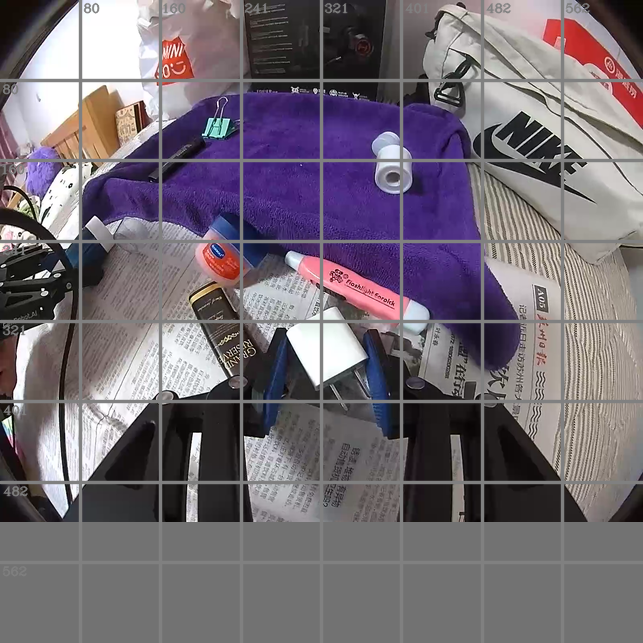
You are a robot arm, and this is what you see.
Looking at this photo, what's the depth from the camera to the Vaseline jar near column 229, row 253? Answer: 12.6 centimetres
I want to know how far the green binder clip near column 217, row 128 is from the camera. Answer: 23.9 centimetres
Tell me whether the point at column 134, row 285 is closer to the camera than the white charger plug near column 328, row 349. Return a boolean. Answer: false
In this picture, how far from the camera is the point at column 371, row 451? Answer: 9.4 centimetres
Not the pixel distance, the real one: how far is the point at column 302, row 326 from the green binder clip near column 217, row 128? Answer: 26.7 centimetres
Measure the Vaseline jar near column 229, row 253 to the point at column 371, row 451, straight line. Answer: 12.5 centimetres
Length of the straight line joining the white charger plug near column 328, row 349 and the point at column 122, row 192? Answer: 22.5 centimetres
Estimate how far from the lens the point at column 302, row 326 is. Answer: 10.9 centimetres
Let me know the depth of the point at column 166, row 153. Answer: 22.3 centimetres
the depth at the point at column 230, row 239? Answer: 12.4 centimetres
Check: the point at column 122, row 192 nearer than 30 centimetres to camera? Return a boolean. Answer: true
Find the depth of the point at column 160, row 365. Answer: 11.3 centimetres
